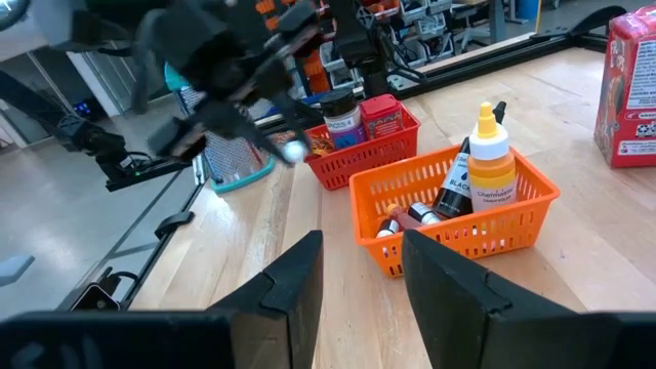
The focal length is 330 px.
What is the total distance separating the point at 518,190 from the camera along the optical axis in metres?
0.284

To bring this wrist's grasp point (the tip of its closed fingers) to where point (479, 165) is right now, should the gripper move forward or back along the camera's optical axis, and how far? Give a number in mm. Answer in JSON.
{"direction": "forward", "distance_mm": 145}

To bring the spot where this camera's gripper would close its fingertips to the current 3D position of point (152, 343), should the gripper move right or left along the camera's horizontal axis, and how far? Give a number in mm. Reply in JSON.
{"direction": "left", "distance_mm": 30}

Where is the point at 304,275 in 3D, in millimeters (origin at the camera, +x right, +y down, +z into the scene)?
(-6, 19, 73)

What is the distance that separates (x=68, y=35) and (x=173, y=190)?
3.051 metres

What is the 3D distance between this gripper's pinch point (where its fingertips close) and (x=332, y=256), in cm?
23.8

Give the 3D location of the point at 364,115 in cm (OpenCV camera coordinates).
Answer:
(4.2, -9.1, 42.1)

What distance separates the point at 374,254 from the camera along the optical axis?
26.3 centimetres

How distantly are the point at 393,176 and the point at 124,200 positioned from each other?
349.3 centimetres

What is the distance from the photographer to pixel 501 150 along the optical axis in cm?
24.4

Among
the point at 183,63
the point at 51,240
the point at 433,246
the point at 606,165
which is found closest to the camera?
the point at 433,246

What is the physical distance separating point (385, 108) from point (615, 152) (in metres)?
0.233

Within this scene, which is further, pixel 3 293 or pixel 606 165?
pixel 3 293

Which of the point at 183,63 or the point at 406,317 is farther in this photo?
the point at 406,317

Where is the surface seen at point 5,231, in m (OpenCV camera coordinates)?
(-3.399, 0.462, 3.433)

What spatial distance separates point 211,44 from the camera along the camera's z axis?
0.238 meters

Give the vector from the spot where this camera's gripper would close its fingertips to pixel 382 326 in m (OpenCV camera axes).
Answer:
(0.030, 0.090, 0.148)

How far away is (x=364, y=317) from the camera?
269mm

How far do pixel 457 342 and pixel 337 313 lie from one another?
0.225 metres

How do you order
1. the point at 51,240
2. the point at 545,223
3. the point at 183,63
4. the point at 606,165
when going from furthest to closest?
the point at 51,240, the point at 606,165, the point at 545,223, the point at 183,63

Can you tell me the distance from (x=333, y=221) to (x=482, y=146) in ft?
0.642

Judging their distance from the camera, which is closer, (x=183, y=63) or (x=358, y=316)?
(x=183, y=63)

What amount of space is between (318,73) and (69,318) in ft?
10.196

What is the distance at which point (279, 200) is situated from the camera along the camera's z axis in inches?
18.75

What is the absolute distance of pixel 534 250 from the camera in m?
0.270

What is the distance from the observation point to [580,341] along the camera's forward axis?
4.0 centimetres

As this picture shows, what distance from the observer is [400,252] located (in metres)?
0.264
